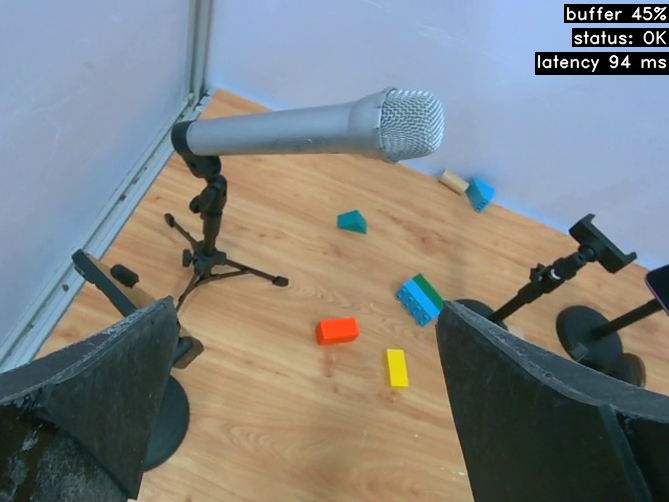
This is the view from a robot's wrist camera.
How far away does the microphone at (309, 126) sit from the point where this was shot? Maybe 322 millimeters.
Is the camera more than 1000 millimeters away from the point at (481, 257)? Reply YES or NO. NO.
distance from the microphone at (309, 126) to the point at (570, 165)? It's about 618 millimeters.
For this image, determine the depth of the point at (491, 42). Close to 654 millimeters.
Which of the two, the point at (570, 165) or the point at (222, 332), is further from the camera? The point at (570, 165) is deeper.
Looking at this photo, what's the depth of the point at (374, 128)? Roughly 290 millimeters from the viewpoint.
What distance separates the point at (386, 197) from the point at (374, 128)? I get 495 millimeters.
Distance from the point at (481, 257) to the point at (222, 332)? I'd say 451 millimeters.
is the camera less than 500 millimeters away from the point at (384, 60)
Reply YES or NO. NO.
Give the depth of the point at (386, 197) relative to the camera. Maybe 780 millimeters.
